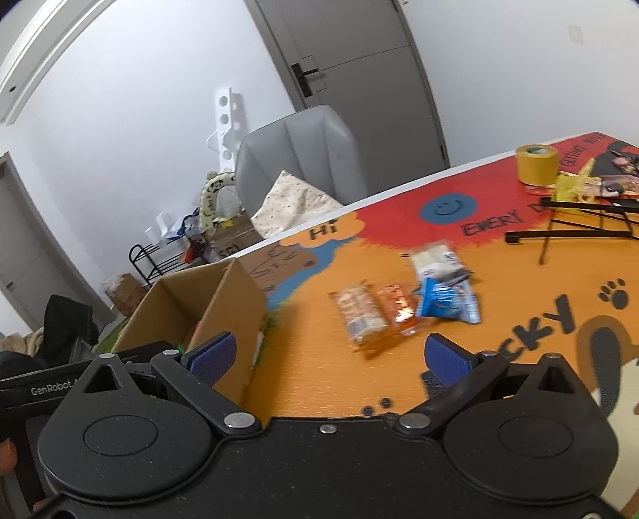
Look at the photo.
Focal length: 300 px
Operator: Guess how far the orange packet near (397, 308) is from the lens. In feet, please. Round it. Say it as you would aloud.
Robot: one foot
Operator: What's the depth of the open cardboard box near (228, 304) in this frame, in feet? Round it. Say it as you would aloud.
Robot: one foot
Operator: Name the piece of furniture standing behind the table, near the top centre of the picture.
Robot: A grey chair
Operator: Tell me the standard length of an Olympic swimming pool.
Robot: 50 metres
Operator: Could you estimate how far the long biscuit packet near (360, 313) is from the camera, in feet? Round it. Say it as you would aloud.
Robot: one foot
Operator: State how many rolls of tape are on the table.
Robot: One
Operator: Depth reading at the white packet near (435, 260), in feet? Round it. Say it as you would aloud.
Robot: one foot
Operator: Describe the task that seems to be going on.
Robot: The gripper seems to be picking up small snack packets from the table, perhaps to put them in the box.
